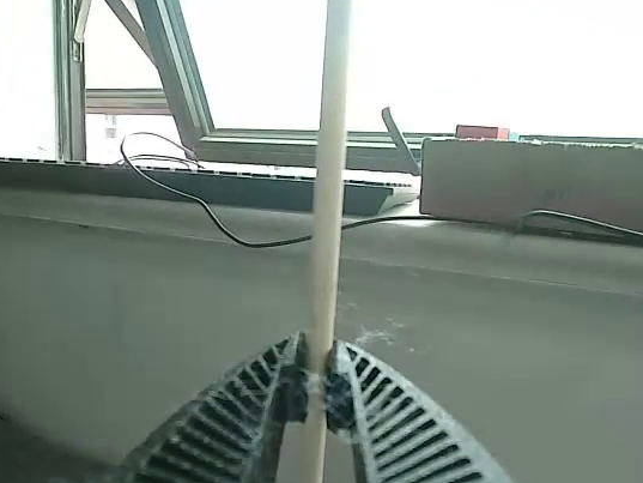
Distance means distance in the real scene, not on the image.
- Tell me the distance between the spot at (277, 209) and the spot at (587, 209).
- 20.7 centimeters
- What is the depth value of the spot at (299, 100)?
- 80.5 centimeters
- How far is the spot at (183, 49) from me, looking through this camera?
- 83.0 centimeters
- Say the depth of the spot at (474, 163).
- 32.1 centimeters
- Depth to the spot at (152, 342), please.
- 49.9 centimeters
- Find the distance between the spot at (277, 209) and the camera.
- 39.5 centimeters
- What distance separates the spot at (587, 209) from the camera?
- 29.4 centimeters
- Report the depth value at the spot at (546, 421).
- 34.8 centimeters
